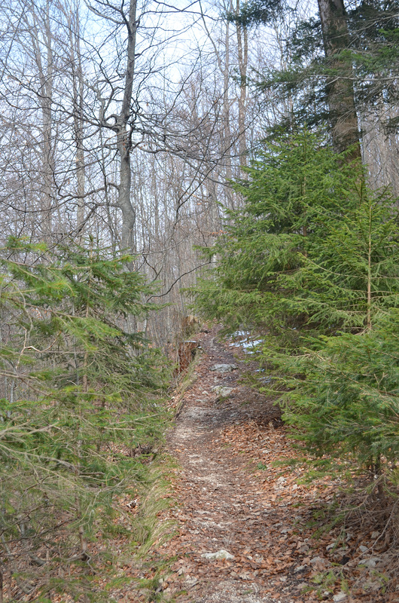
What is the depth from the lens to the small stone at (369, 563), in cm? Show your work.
Opposite edges: (358, 563), (379, 561)
Physical size parallel to the image plane ≈ 17.5 cm
Size in pixels = √((379 - 358)² + (563 - 561)²) = 21 px
Focal length ≈ 430 px
Depth = focal length · physical size / size in pixels = 430 · 17.5 / 21 = 358.3 cm
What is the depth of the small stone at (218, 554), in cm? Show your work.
Opposite edges: (201, 555), (234, 555)
Physical size parallel to the image plane ≈ 33.9 cm
Size in pixels = 234 - 201 = 33 px
Depth = focal length · physical size / size in pixels = 430 · 33.9 / 33 = 441.7 cm
